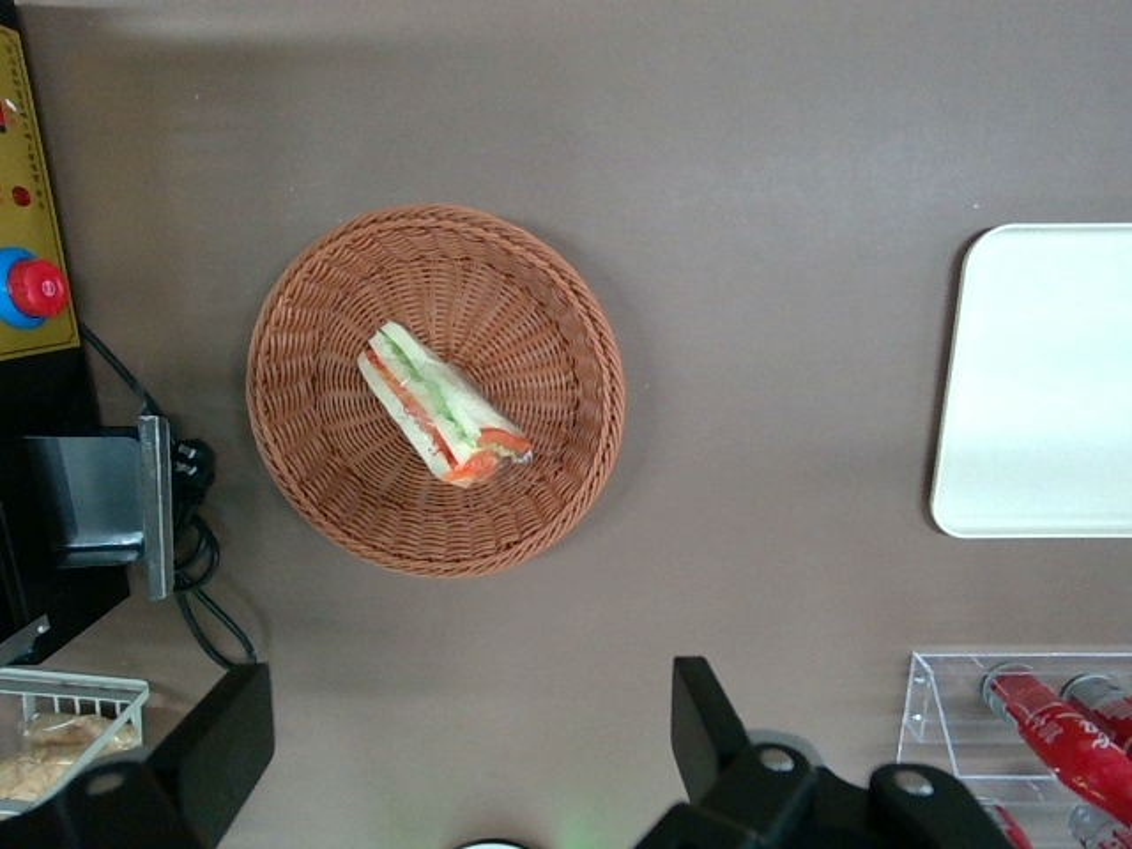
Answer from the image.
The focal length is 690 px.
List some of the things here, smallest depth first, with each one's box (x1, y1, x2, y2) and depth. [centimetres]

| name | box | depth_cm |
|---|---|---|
| wrapped sandwich | [357, 322, 532, 486] | 46.6 |
| red soda can | [982, 663, 1132, 826] | 53.3 |
| round brown wicker basket | [248, 205, 624, 577] | 54.5 |
| white rectangular tray | [932, 225, 1132, 538] | 58.0 |
| packaged bread | [0, 713, 140, 803] | 64.5 |
| clear plastic bin | [0, 667, 150, 817] | 64.5 |
| clear plastic bin | [897, 651, 1132, 849] | 65.9 |

